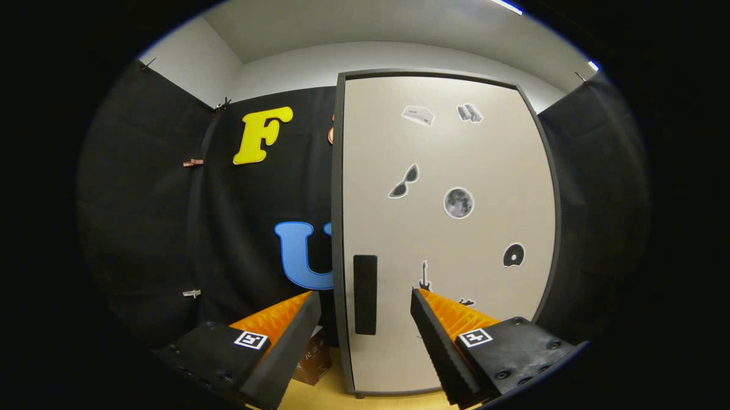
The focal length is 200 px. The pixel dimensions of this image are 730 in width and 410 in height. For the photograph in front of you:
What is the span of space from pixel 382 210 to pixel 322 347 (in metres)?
0.556

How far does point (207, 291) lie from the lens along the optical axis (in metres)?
0.572

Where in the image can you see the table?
(336,401)

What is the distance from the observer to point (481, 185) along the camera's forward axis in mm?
237

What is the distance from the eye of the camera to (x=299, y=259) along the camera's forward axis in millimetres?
673

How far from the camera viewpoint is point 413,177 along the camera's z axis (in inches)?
10.02

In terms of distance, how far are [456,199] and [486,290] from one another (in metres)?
0.158

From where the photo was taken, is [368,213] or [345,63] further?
[345,63]

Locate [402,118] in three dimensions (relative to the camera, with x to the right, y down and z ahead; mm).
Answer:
(56, -148, 267)

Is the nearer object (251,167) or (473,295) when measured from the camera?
(473,295)

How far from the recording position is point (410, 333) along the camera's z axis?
227mm

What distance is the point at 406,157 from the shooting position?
25.9 centimetres

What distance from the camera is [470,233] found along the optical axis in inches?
9.20

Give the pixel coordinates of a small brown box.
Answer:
[313,361]

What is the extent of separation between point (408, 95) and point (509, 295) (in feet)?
1.286

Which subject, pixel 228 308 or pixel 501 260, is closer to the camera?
pixel 501 260

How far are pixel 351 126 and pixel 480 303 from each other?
35.5 cm

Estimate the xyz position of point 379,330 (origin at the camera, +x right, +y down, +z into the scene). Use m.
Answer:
(0.021, 0.209, 0.235)

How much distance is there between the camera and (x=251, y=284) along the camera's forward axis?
639 mm
